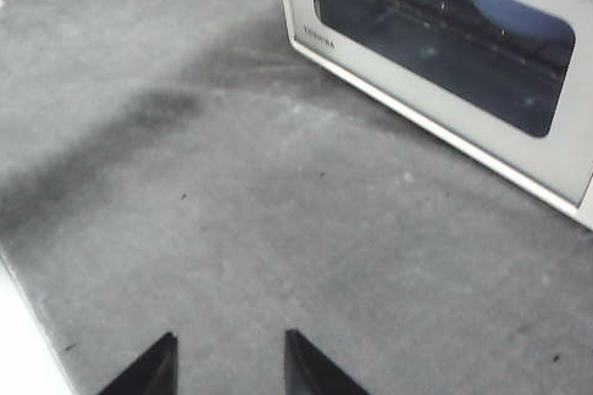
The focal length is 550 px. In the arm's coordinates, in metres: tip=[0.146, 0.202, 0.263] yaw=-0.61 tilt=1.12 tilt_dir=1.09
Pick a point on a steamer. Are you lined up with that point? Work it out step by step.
Steamer: pixel (561, 159)
Going straight down, the gripper lands: below the picture
Gap right in the picture ~ 0.171 m
Gap up in the picture ~ 0.199 m
Picture right, in the arm's axes = (cos(yaw), sin(yaw)) = (cos(-0.61), sin(-0.61)) = (0.820, -0.573)
Picture up, in the arm's axes = (-sin(yaw), cos(yaw)) = (0.573, 0.820)
Move = gap right * picture right + gap up * picture up = 0.171 * (0.820, -0.573) + 0.199 * (0.573, 0.820) = (0.254, 0.065) m
New position = tip + move = (0.146, 0.202) + (0.254, 0.065) = (0.400, 0.267) m
Length of the move = sqrt(0.254**2 + 0.065**2) = 0.262 m
Lined up (within 0.02 m)? 0.262 >= 0.02, so no
